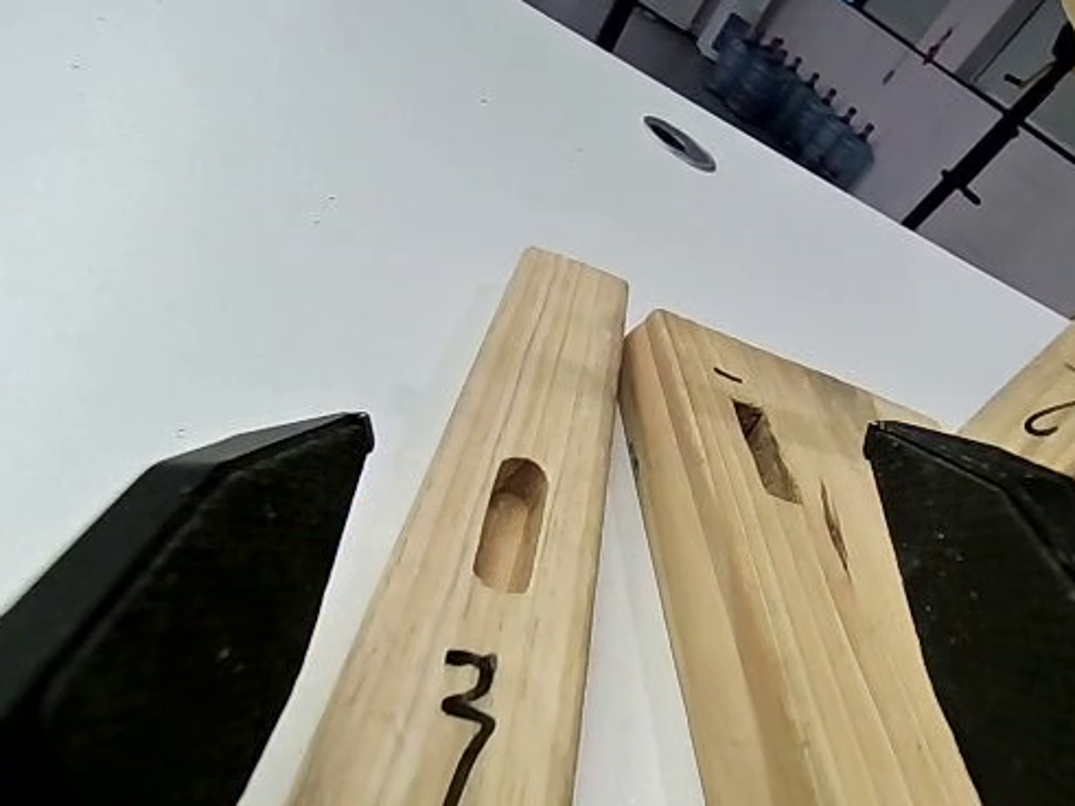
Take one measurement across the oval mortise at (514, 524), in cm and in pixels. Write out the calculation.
Real size ≈ 1.1 cm
Endpoints: (484, 517), (539, 531)
Size in the image = √((539 - 484)² + (531 - 517)²) = 57 px
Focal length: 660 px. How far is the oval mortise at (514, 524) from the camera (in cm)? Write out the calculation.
Distance from the camera = focal length × real size / size in the image = 660 × 1.1 / 57 = 12.7 cm
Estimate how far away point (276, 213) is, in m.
0.182
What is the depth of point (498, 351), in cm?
15.8
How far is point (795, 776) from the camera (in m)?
0.111
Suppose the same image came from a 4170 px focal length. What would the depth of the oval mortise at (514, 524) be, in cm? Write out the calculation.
Distance from the camera = focal length × real size / size in the image = 4170 × 1.1 / 57 = 80.5 cm
